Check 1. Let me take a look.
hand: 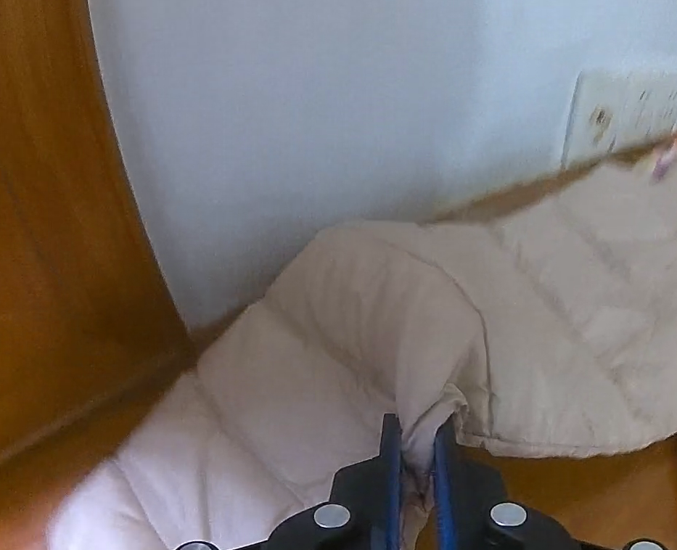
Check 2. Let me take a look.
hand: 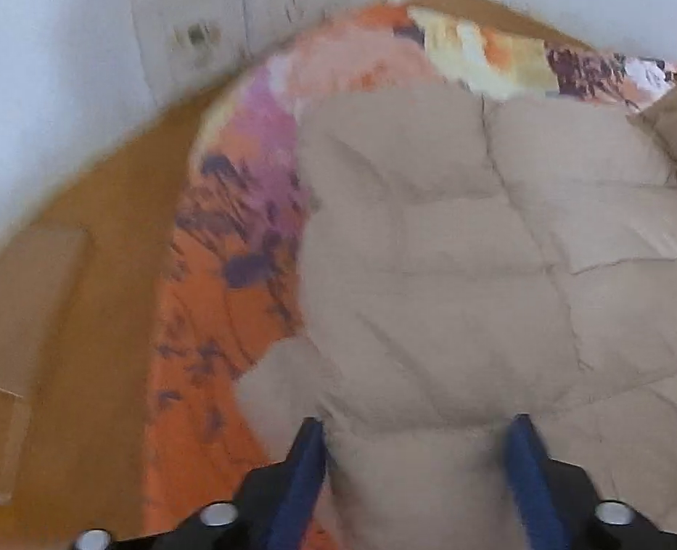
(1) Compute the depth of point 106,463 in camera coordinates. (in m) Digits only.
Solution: 0.174
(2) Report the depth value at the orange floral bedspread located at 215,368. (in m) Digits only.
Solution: 0.174
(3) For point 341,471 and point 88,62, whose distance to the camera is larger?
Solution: point 88,62
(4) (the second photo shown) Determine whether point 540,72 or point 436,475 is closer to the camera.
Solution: point 436,475
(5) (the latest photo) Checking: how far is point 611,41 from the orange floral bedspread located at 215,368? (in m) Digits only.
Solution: 0.490
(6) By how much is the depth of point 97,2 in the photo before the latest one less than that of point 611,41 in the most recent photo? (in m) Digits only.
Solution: 0.224
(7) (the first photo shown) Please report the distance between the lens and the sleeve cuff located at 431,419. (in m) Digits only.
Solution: 0.111
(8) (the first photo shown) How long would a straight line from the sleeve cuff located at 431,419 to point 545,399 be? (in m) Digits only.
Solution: 0.068
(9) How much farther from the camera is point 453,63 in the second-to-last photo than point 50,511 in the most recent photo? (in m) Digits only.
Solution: 0.102
